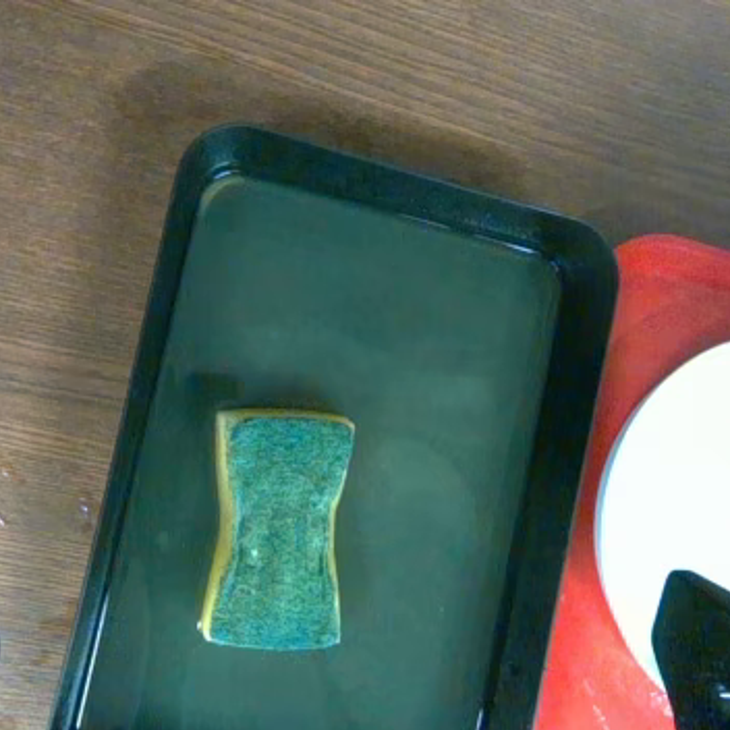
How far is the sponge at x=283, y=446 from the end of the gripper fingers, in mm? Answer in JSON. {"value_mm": 176}
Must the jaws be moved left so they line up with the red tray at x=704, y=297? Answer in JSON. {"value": false}
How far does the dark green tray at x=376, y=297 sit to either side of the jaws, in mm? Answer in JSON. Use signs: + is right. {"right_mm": 21}
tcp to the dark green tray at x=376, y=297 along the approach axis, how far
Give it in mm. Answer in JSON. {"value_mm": 220}
